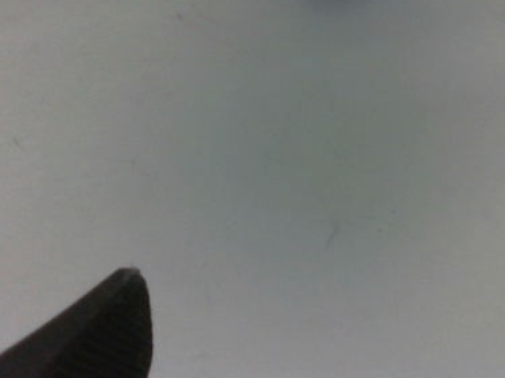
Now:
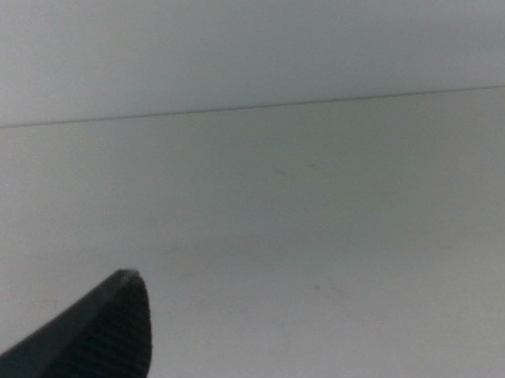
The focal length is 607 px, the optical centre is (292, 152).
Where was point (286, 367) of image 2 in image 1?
[143, 103]
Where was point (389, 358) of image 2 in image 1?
[266, 77]
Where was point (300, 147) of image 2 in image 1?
out of view
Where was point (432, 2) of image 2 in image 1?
out of view
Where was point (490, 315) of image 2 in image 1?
[381, 16]
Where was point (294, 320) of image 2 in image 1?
[149, 51]
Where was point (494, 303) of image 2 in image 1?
[386, 2]
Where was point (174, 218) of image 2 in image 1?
out of view
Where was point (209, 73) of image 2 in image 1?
out of view
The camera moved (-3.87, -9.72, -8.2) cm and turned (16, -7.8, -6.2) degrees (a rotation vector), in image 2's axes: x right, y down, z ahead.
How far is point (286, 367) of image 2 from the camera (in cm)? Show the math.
Same point in image 1: (143, 103)
Lens distortion: small
Corrected for the turn = (143, 103) rotated by (-16, 7.8, 6.2) degrees = (224, 262)
Shift in y = 262 - 367 = -105 px
Pixels from centre = 262 - 152 = 110 px
Depth = (focal length * move down - pixels from centre * move ahead) / shift = (607 * (-9.72) - 110 * (-8.2)) / (-105) = (-5900.04 - (-902)) / (-105) = -4998.04 / (-105) = 47.6 cm
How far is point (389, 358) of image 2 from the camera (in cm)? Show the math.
Same point in image 1: (266, 77)
Lens distortion: small
Corrected for the turn = (266, 77) rotated by (-16, 7.8, 6.2) degrees = (348, 250)
Shift in y = 250 - 358 = -108 px
Pixels from centre = 250 - 152 = 98 px
Depth = (focal length * move down - pixels from centre * move ahead) / shift = (607 * (-9.72) - 98 * (-8.2)) / (-108) = (-5900.04 - (-803.6)) / (-108) = -5096.44 / (-108) = 47.2 cm
